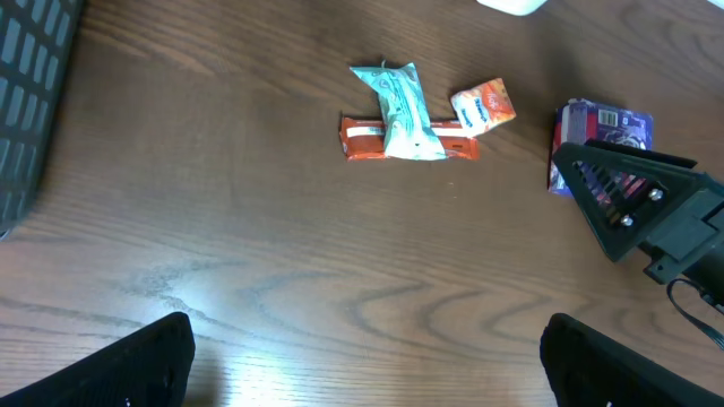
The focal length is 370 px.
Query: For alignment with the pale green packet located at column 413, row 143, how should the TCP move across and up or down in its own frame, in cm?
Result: Right by 5.0 centimeters, down by 3.7 centimeters
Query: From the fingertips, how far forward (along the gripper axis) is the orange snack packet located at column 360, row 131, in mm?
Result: 324 millimeters
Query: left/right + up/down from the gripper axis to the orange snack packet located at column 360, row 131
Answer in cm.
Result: Left by 0.5 centimeters, down by 3.3 centimeters
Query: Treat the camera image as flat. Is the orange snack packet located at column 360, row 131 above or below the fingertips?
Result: Above
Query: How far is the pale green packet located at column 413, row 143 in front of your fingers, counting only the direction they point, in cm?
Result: 29.6 centimeters
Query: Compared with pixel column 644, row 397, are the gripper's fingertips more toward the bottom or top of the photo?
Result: Top
